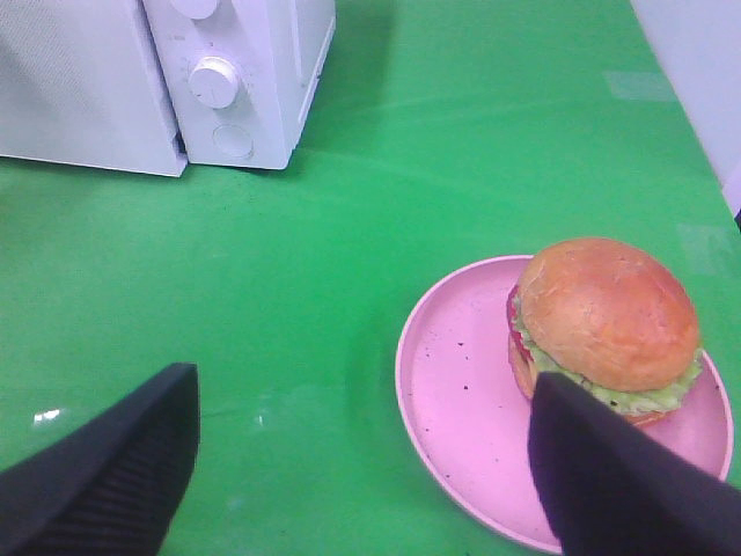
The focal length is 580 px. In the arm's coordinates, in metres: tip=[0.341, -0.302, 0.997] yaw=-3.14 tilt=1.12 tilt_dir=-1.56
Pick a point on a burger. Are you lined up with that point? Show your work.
Burger: pixel (604, 327)
Going straight down, the gripper lands: below the image
Offset right in the image ≈ 0.141 m
Offset up in the image ≈ 0.142 m
Image right, in the arm's axes = (cos(yaw), sin(yaw)) = (cos(-3.14), sin(-3.14)) = (-1.000, -0.002)
Image up, in the arm's axes = (-sin(yaw), cos(yaw)) = (0.002, -1.000)
Move = offset right × image right + offset up × image up = 0.141 × (-1.000, -0.002) + 0.142 × (0.002, -1.000) = (-0.141, -0.142) m
New position = tip + move = (0.341, -0.302) + (-0.141, -0.142) = (0.200, -0.444) m
Distance to move = √((-0.141)² + (-0.142)²) = 0.200 m
Lined up (within 0.02 m)? 0.200 ≥ 0.02, so no
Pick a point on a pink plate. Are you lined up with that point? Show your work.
Pink plate: pixel (452, 404)
Going straight down, the gripper lands: below the image
Offset right in the image ≈ 0.060 m
Offset up in the image ≈ 0.139 m
Image right, in the arm's axes = (cos(yaw), sin(yaw)) = (cos(-3.14), sin(-3.14)) = (-1.000, -0.002)
Image up, in the arm's axes = (-sin(yaw), cos(yaw)) = (0.002, -1.000)
Move = offset right × image right + offset up × image up = 0.060 × (-1.000, -0.002) + 0.139 × (0.002, -1.000) = (-0.060, -0.139) m
New position = tip + move = (0.341, -0.302) + (-0.060, -0.139) = (0.281, -0.441) m
Distance to move = √((-0.060)² + (-0.139)²) = 0.151 m
Lined up (within 0.02 m)? 0.151 ≥ 0.02, so no
